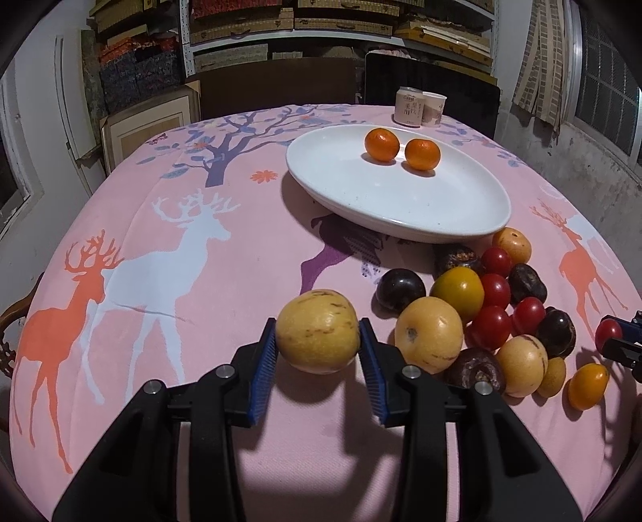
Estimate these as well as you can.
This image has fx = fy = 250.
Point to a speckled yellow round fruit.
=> column 317, row 330
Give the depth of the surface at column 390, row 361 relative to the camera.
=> Depth: 3.3 inches.
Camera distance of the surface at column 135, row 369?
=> It's roughly 4.6 inches from the lens.
